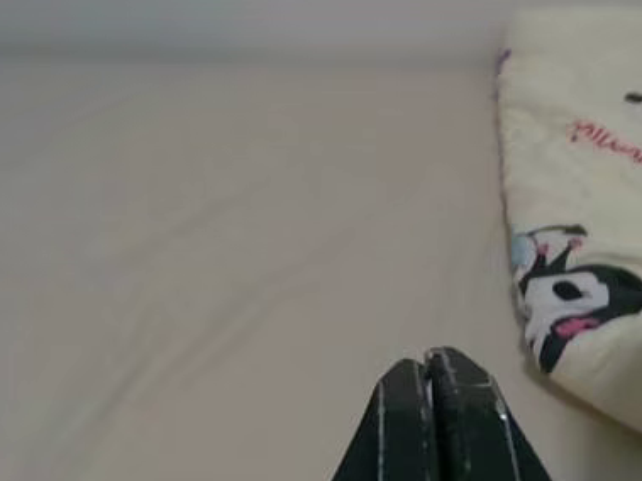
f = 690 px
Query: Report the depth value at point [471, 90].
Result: 833mm
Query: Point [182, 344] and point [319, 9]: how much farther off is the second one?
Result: 320mm
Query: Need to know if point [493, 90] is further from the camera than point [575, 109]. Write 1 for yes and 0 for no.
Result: 1
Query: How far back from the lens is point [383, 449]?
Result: 80mm
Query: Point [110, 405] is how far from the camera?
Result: 509mm
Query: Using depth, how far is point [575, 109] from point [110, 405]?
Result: 514mm
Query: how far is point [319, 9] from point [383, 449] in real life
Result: 848mm
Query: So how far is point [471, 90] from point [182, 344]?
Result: 484mm
